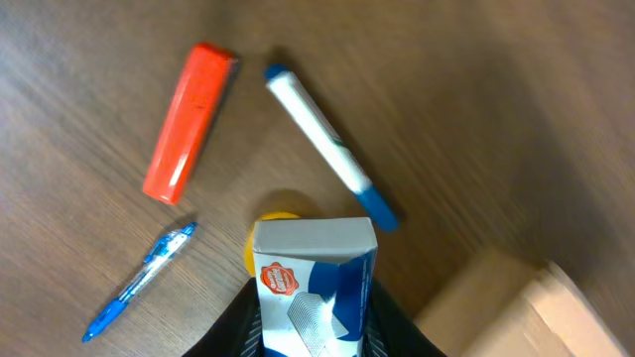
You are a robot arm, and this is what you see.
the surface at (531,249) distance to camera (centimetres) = 26.4
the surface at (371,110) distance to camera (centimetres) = 22.4
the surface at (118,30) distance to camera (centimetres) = 20.1
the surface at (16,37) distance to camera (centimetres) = 20.0
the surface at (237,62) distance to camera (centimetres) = 21.1
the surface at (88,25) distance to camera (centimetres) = 20.0
